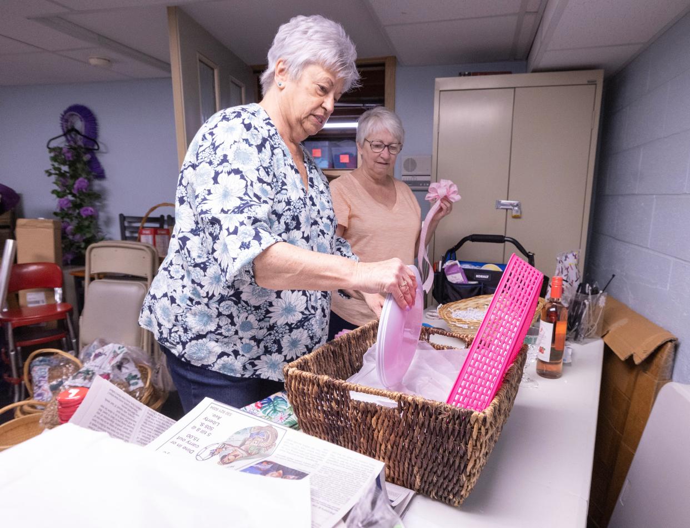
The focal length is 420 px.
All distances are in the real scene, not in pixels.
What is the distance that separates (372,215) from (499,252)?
1086mm

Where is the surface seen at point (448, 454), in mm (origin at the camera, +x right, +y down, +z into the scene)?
(144, 267, 594)

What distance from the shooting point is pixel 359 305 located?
1639 millimetres

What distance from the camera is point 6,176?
12.2ft

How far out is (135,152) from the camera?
350 centimetres

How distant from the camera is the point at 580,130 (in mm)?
2205

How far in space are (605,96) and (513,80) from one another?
71 centimetres

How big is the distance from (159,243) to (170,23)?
1.51 metres

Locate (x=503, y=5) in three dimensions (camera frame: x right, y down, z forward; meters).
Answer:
(0.70, -1.15, 1.88)

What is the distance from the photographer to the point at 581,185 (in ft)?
7.39

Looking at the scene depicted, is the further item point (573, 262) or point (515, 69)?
point (515, 69)

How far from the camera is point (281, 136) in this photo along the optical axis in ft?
2.99

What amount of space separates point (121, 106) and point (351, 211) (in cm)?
280

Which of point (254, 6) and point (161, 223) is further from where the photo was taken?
point (161, 223)

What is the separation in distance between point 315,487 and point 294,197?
538 mm

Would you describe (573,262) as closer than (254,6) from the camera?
Yes

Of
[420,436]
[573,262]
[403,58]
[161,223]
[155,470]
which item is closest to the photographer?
[155,470]

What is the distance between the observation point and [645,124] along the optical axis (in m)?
1.81

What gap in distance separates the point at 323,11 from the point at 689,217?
182cm

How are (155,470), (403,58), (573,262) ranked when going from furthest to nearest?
(403,58), (573,262), (155,470)

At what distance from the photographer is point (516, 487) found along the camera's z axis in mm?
695

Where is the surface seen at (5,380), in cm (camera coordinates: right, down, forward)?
(-211, 73, 264)

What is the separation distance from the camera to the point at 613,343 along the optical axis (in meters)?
1.59
